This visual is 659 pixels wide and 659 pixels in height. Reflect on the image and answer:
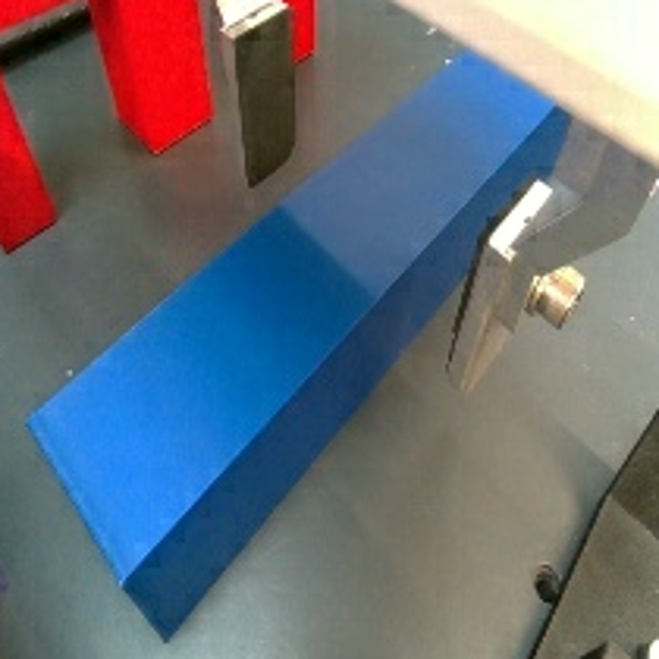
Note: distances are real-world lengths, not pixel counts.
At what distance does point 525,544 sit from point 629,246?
4.30 inches

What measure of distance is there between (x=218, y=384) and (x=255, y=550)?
0.132 feet

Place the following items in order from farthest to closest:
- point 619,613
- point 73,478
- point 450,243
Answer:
1. point 450,243
2. point 619,613
3. point 73,478

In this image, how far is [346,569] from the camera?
0.420ft

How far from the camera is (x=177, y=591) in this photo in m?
0.108

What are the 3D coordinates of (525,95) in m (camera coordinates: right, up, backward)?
(0.068, 0.061, -0.171)

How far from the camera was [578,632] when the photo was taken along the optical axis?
0.116 m

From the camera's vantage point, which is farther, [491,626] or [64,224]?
[64,224]

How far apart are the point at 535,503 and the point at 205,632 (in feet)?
0.306

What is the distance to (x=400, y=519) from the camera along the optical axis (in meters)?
0.135

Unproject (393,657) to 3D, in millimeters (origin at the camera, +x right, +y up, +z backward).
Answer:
(16, -60, -118)

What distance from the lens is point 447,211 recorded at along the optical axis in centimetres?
14.0

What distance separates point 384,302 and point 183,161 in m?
0.115

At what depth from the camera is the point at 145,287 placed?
0.170 metres

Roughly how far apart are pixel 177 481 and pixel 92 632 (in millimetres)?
46

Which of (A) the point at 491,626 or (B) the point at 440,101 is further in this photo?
(B) the point at 440,101

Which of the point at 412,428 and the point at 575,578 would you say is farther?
the point at 412,428

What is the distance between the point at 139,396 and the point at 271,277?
1.52 inches

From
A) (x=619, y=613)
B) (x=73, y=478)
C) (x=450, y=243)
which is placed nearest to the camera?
(x=73, y=478)

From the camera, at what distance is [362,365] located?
136 mm

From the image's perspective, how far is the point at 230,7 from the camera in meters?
0.133

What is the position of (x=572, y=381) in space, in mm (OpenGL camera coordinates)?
(79, -13, -160)

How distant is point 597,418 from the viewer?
153mm
